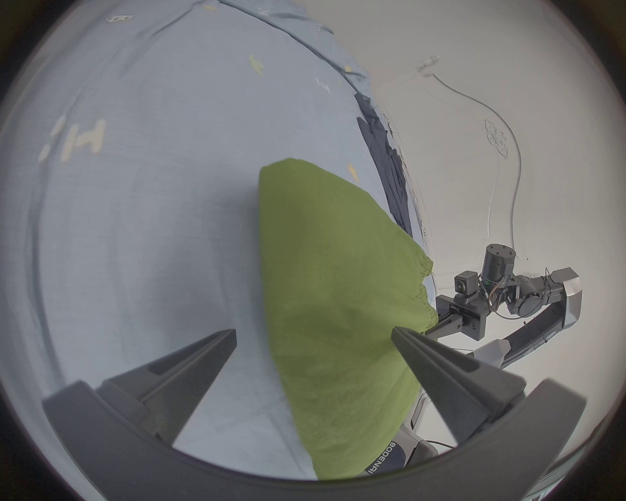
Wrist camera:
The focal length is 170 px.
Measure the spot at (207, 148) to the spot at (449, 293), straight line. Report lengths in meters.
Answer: about 1.02 meters
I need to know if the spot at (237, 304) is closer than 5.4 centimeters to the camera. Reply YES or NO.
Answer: NO
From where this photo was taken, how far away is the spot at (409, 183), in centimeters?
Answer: about 78 centimeters
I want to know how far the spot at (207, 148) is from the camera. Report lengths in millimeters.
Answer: about 99 millimeters
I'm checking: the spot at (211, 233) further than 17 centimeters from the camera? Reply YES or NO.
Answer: NO
